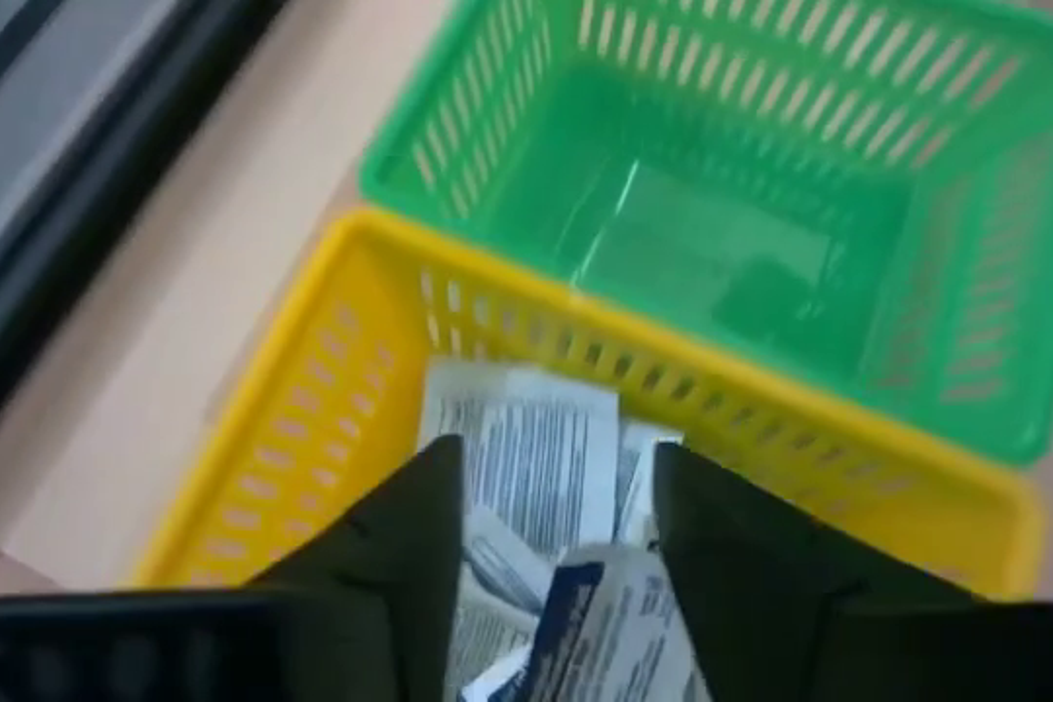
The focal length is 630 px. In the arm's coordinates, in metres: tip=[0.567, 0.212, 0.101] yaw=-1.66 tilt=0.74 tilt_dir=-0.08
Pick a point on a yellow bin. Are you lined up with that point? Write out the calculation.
Yellow bin: at (533, 459)
Spot straight below the gripper: (554, 505)
Offset right in the image ~ -0.005 m
Offset up in the image ~ 0.012 m
Image right, in the arm's axes = (cos(yaw), sin(yaw)) = (cos(-1.66), sin(-1.66)) = (-0.089, -0.996)
Image up, in the arm's axes = (-sin(yaw), cos(yaw)) = (0.996, -0.089)
Move = offset right * image right + offset up * image up = -0.005 * (-0.089, -0.996) + 0.012 * (0.996, -0.089) = (0.012, 0.004) m
New position = tip + move = (0.567, 0.212) + (0.012, 0.004) = (0.579, 0.216) m
Length of the move = sqrt(0.012**2 + 0.004**2) = 0.013 m
Lined up (within 0.02 m)? 0.013 < 0.02, so yes
